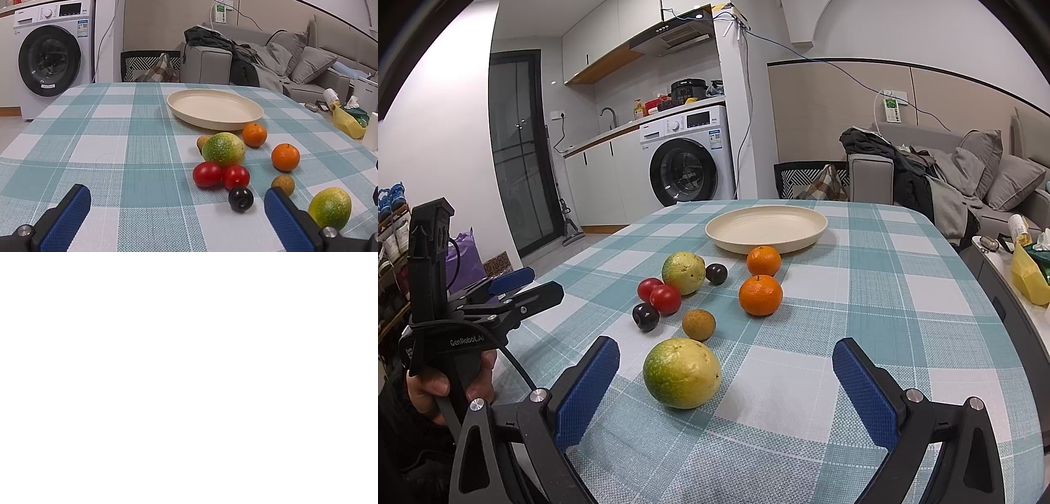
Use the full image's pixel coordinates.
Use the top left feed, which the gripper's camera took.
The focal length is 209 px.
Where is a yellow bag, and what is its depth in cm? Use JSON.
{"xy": [348, 126], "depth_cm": 69.0}
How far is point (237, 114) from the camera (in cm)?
52.0
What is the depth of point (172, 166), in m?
0.319
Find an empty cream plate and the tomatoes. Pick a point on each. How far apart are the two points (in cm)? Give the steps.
Empty cream plate: pixel (215, 112), depth ~ 51.9 cm
Tomatoes: pixel (207, 174), depth ~ 26.1 cm
Difference in the image plane ~ 11.2 cm
Depth difference = 51.9 - 26.1 = 25.8 cm
Straight-line distance = sqrt(difference in the image plane**2 + depth difference**2) = sqrt(11.2**2 + 25.8**2) = 28.1 cm
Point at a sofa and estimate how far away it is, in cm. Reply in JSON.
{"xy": [308, 92], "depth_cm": 153.9}
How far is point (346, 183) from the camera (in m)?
0.275
